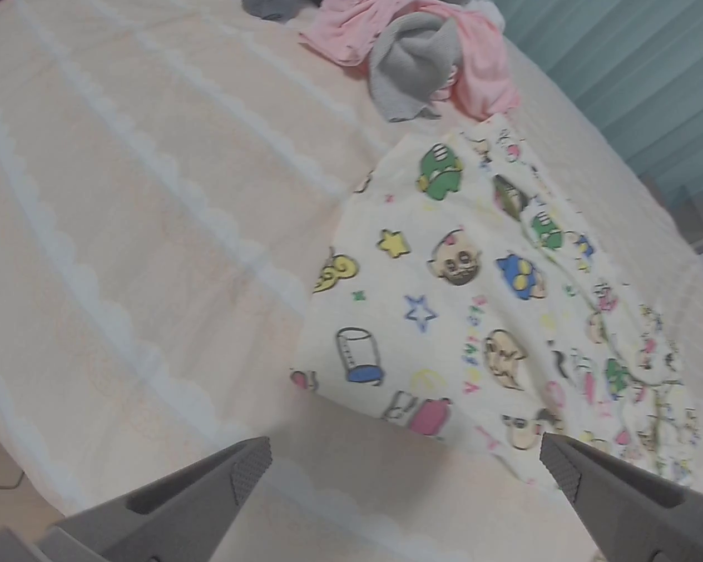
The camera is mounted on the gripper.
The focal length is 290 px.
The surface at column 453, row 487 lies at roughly 0.14 m from the camera.
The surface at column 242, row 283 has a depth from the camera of 0.15 m.
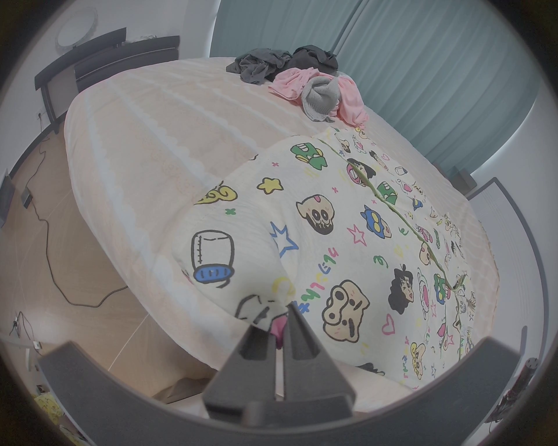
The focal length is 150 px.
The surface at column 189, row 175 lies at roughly 0.13 m from the camera.
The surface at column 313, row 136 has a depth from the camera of 0.23 m.
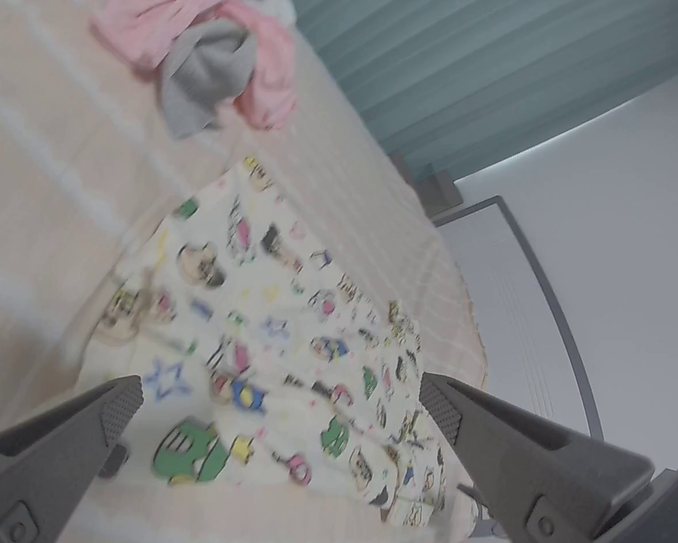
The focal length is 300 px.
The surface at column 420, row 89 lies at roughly 1.38 m from the camera.
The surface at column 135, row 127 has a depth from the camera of 0.19 m.
